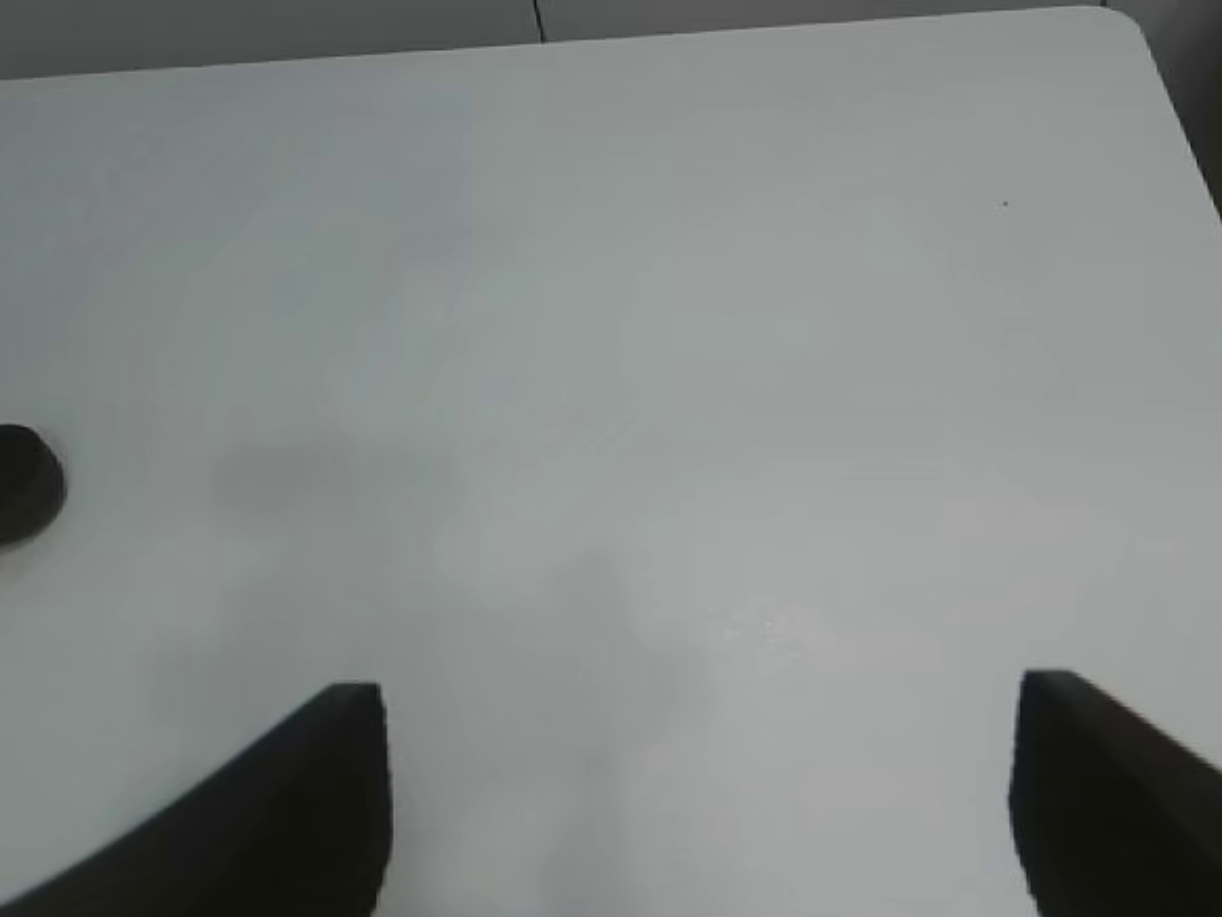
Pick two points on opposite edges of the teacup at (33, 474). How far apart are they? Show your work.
Actual size ≈ 4.1 cm
Opposite edges: (33, 432), (33, 537)
Size in pixels = 537 - 432 = 105 px
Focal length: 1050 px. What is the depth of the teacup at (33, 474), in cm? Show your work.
Distance from the camera = focal length × actual size / size in pixels = 1050 × 4.1 / 105 = 41.0 cm
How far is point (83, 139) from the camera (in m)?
0.570
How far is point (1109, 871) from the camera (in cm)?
9.7
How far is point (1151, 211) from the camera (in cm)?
51.7
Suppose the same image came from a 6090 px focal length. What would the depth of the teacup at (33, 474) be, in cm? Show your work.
Distance from the camera = focal length × actual size / size in pixels = 6090 × 4.1 / 105 = 237.8 cm
